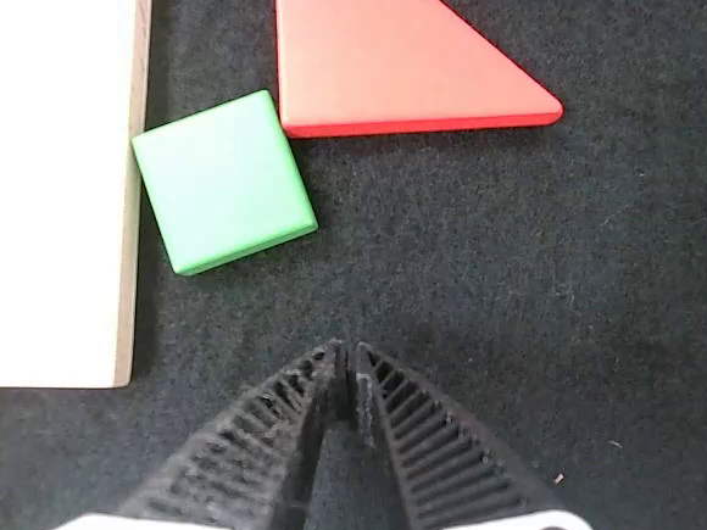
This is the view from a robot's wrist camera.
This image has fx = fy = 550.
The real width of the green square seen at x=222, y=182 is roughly 4 cm.
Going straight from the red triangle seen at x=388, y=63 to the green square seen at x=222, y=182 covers 5 cm.
